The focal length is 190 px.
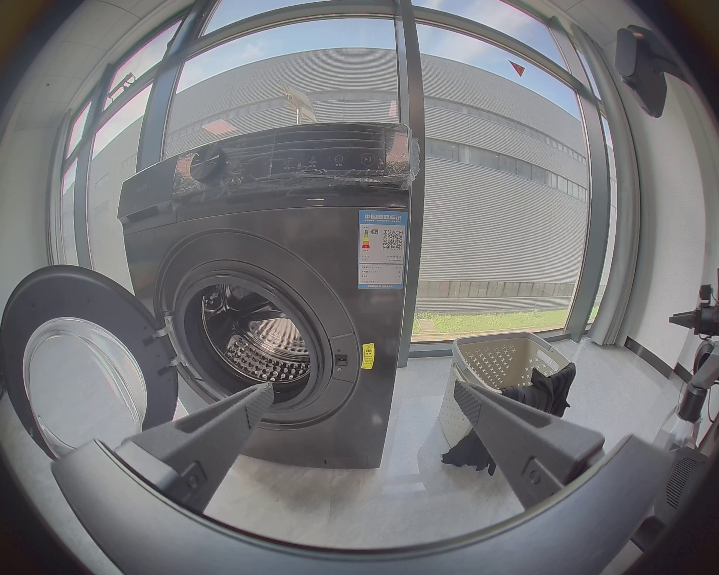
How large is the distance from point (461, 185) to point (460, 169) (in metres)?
0.08

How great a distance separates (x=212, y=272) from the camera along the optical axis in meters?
0.29

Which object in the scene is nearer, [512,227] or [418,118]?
[418,118]

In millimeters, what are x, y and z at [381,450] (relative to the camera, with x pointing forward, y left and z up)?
(435, -62, -446)

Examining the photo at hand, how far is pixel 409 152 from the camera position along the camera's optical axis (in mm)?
227

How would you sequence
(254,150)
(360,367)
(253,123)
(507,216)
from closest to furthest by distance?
1. (254,150)
2. (360,367)
3. (253,123)
4. (507,216)

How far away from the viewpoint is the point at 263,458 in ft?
1.52

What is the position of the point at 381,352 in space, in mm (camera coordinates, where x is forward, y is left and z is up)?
(325, -39, -112)

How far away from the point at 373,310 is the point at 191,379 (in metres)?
0.50

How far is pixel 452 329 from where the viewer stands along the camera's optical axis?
1090 millimetres

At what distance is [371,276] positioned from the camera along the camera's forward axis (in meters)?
0.28

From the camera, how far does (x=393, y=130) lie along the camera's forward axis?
0.728 ft

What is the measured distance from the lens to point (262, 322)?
64.7 cm

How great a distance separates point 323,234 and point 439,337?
1059 millimetres

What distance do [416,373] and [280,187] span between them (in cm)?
99.2

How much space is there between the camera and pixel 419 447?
55.1cm

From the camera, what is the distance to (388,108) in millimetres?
722

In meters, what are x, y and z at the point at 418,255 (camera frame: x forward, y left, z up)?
(0.799, -0.255, 0.135)

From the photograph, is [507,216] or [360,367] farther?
[507,216]

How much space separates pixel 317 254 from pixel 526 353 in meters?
0.84

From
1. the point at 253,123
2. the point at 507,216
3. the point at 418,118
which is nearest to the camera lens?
the point at 418,118

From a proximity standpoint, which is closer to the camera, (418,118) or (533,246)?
(418,118)

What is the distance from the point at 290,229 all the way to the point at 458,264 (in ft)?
3.13
